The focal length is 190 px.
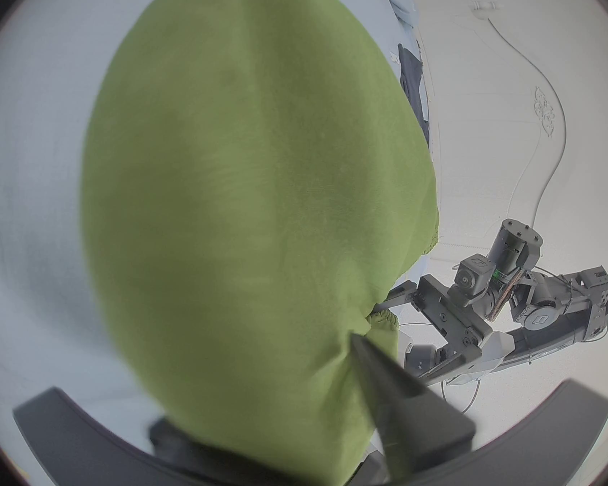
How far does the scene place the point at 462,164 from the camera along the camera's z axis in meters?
0.580

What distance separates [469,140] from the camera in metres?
0.535

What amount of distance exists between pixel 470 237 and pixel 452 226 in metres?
0.089

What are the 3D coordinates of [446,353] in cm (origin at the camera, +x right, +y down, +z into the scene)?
(30.6, 24.2, 30.2)

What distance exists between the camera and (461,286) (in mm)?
156

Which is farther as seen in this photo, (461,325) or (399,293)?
(399,293)

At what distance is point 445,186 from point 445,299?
28.25 inches

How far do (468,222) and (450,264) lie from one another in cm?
19.5

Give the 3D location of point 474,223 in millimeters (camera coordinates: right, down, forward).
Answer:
(693, -75, 584)

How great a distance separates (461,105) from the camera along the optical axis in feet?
1.693

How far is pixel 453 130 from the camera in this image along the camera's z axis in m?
0.571

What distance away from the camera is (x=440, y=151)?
630mm

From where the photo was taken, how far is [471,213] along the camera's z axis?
0.587 meters

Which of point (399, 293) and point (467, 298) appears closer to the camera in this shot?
point (467, 298)

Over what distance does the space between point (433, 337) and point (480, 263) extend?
0.830 m

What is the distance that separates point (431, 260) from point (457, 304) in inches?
27.45

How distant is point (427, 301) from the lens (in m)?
0.193

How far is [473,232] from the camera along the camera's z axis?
59.0cm

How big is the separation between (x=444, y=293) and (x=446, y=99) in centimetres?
91.4

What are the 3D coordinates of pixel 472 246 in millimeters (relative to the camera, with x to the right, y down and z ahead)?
(692, 16, 599)
